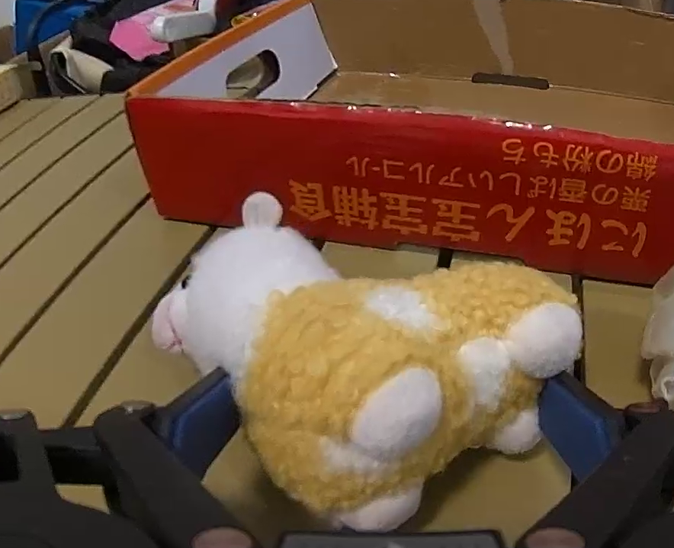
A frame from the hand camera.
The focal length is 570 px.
Check which of the open red cardboard box at (489, 197) and the spot at (396, 493) is farther from the camera.
Answer:
open red cardboard box at (489, 197)
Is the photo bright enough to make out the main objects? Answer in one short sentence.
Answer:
Yes, the lighting is bright enough to see the main objects clearly.
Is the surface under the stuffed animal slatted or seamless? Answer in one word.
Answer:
Slatted
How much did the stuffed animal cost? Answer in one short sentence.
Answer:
The photo doesn't show the stuffed animal's price, so I can't tell.
